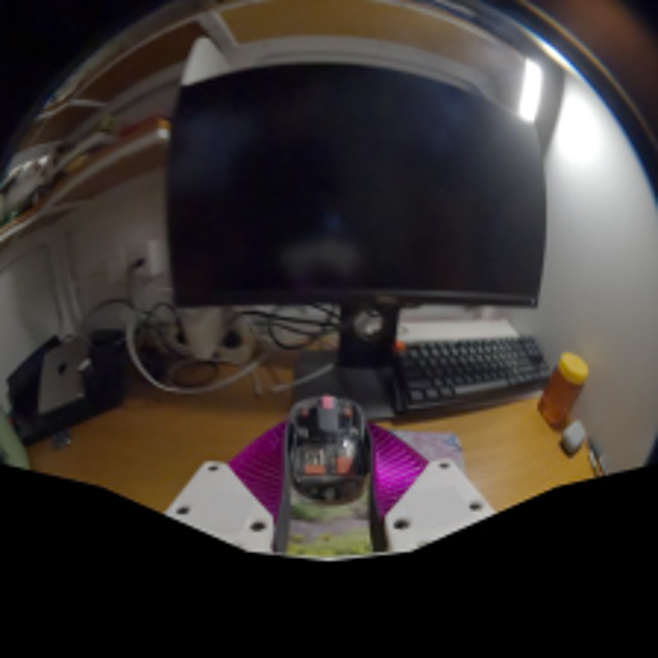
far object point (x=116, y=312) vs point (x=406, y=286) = point (x=116, y=312)
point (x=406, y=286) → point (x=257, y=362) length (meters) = 0.329
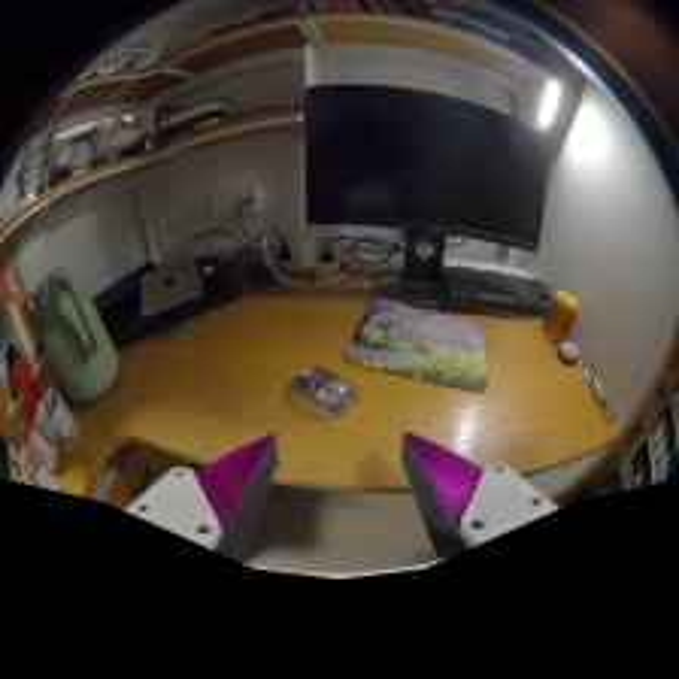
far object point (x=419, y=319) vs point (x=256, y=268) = point (x=256, y=268)
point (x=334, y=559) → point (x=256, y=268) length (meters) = 1.115
